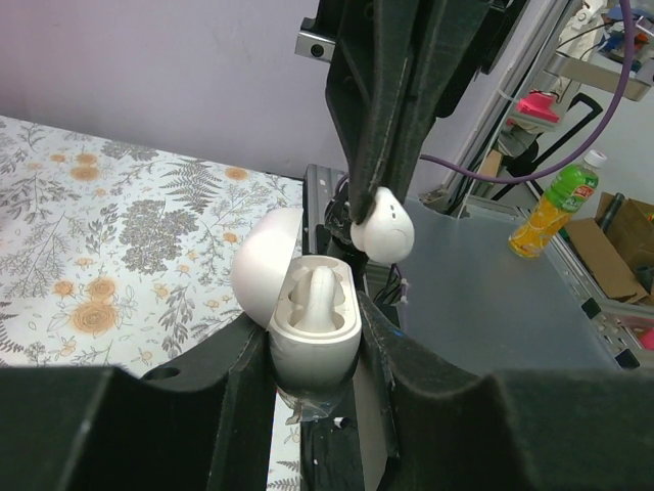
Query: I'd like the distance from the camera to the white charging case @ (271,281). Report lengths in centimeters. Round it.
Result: 9 cm
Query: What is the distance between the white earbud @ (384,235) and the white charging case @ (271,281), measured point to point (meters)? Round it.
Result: 0.04 m
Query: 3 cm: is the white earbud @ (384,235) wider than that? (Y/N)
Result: N
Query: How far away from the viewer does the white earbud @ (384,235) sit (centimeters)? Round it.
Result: 12 cm
